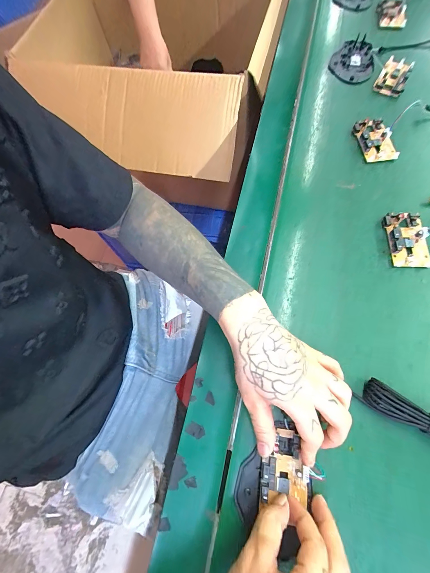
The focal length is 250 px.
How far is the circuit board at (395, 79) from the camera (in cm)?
42.5
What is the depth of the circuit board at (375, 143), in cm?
37.9
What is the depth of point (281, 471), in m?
0.235
